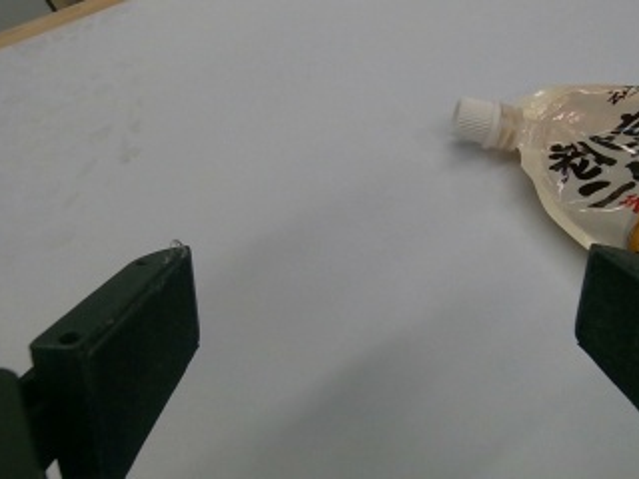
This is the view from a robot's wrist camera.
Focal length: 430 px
How far is the spouted pouch seen at (636, 170) from me, looking through this camera in cm? Tell me briefly.
I'd estimate 16.1 centimetres.
Is point (594, 294) further away from the camera than point (46, 236)? (Y/N)
N.
nearer the camera? point (236, 268) or point (48, 238)
Tell me briefly.
Point (236, 268) is in front.
Which is the more faraway one, point (582, 148) or point (354, 100)? Tell me briefly.
I'd go with point (354, 100).
Quick sanity check: point (386, 178) more than 44 centimetres out from the camera? (Y/N)
N.
How far would I have to move to get from the spouted pouch seen at (636, 170) to point (582, 148) in a straight line in cm? Tell me briefly.
About 2.3 centimetres apart.
What's the length of the vector from point (354, 100) to point (594, 294) in cm? Tell me briefly.
About 17.0 centimetres.
